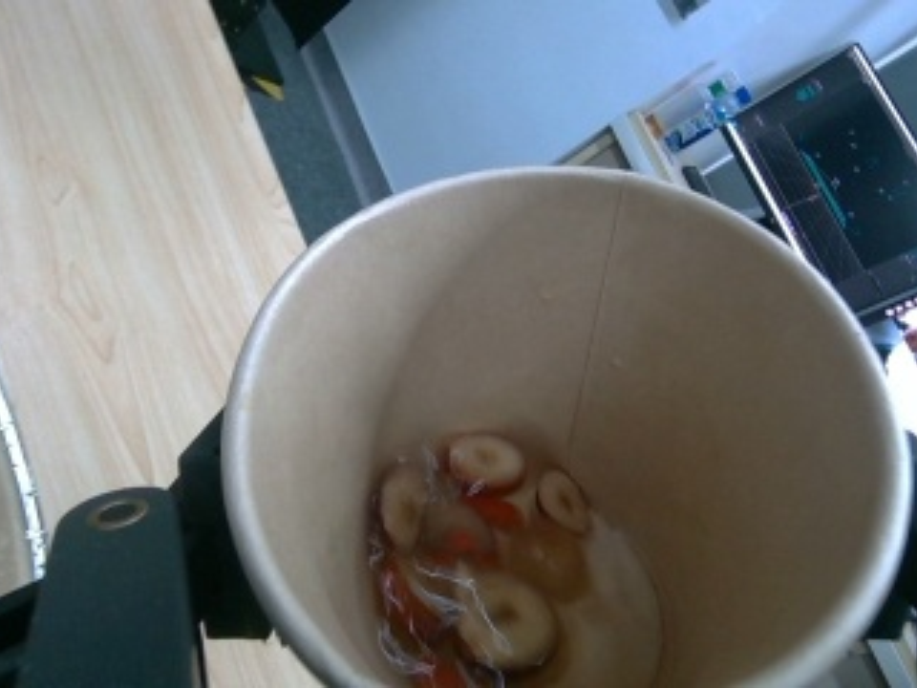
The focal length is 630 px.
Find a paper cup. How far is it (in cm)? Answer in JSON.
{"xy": [560, 308], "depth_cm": 11.6}
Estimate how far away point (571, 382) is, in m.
0.13
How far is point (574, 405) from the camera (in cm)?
13.4
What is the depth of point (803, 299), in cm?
8.2
